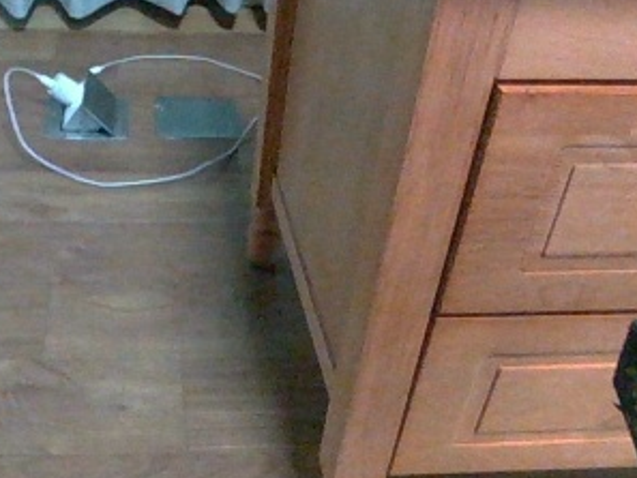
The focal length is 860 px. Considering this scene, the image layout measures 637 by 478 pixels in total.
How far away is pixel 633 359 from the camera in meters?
0.11

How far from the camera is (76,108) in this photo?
1.19 metres

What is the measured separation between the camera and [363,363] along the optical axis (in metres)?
0.55

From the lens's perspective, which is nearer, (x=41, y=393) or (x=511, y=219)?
(x=511, y=219)

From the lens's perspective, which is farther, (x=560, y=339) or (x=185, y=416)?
(x=185, y=416)

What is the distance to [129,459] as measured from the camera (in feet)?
2.42

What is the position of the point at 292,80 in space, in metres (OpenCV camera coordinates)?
(-0.024, -0.144, 0.777)

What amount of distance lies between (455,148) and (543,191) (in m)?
0.06

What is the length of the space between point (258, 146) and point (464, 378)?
402 mm

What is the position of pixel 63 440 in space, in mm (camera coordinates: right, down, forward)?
(-226, 179, 743)

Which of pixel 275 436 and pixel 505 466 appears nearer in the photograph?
pixel 505 466

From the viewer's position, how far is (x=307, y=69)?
0.71m

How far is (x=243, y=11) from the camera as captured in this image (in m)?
1.55

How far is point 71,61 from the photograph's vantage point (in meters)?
1.35

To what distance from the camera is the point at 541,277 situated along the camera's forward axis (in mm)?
523

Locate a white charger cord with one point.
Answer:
[63,86]

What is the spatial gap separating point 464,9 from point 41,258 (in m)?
0.67

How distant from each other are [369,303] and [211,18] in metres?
1.15
